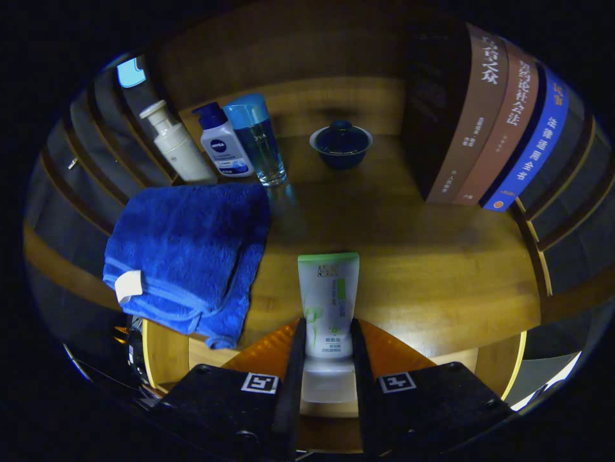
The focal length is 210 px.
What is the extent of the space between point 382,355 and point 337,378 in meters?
0.041

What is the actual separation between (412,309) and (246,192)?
0.645 feet

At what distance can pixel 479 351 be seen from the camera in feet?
0.373

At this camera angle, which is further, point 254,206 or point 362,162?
point 362,162

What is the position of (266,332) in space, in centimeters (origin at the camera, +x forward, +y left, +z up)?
(16.9, 4.0, -10.5)

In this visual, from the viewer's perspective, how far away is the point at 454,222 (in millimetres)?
194

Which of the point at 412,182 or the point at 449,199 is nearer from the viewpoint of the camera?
the point at 449,199

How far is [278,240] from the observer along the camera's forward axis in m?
0.219

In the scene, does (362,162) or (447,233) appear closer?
(447,233)

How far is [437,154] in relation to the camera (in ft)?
0.537

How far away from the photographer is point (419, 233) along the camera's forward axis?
0.641 feet

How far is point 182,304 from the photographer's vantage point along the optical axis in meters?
0.149

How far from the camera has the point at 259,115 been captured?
0.550 feet

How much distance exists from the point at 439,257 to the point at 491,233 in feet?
0.290

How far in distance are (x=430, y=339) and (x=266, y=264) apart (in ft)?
0.583

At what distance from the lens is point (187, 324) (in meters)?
0.152

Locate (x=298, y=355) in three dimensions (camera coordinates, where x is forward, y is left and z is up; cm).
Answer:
(8.6, 0.6, -7.0)

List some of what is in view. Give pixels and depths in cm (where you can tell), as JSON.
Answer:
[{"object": "white tube", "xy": [328, 301]}, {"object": "folded blue towel", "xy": [188, 253], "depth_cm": 15.6}, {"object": "dark cap", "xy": [211, 115], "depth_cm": 18.7}, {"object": "dark lidded bowl", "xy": [341, 144], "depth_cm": 21.6}, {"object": "wooden countertop", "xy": [428, 269], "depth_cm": 17.3}, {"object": "blue glass bottle", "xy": [257, 140]}]
